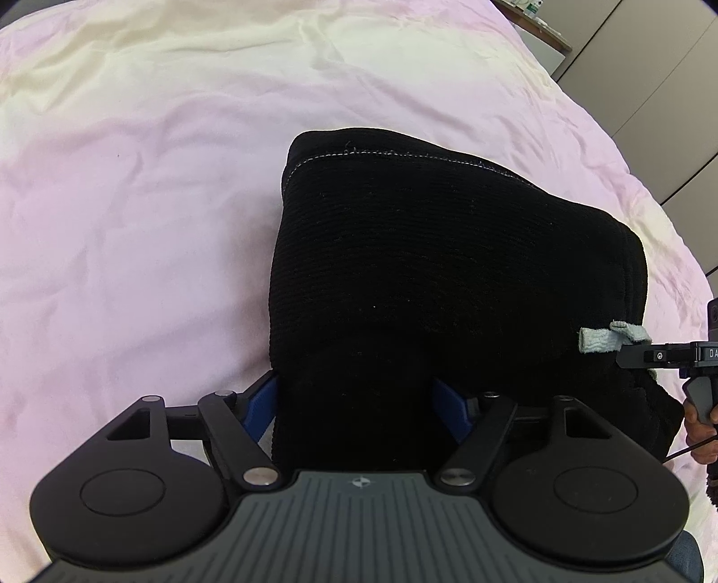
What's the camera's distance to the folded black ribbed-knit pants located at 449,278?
13.4cm
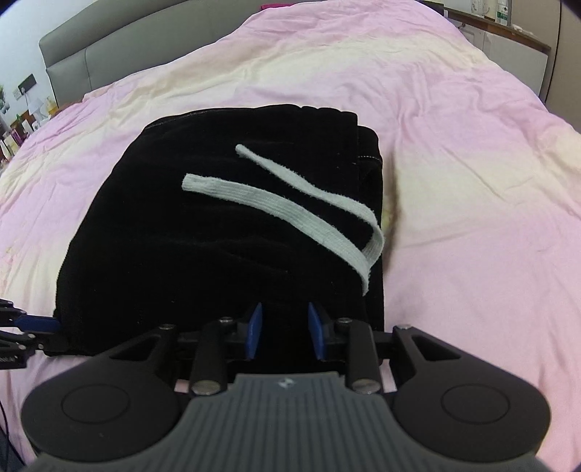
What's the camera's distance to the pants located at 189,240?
16.4cm
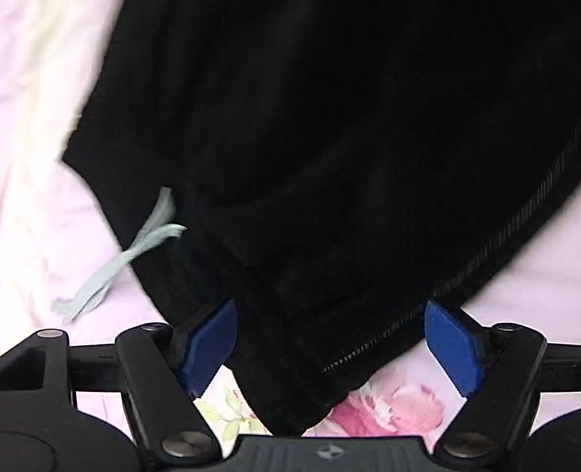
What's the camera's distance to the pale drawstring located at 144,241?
32.7cm
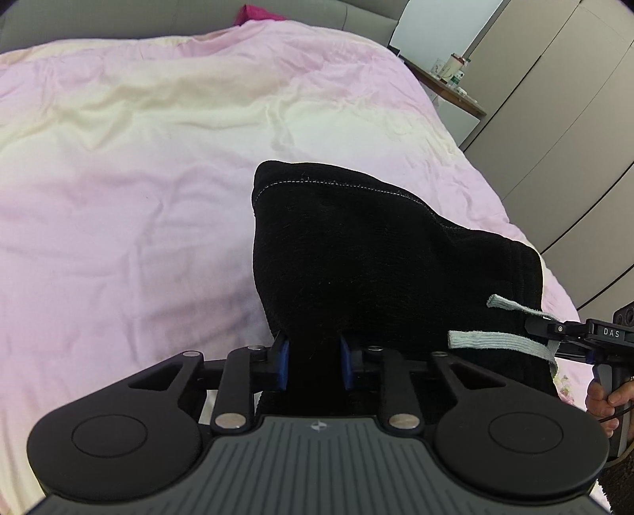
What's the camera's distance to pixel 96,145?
28.2cm
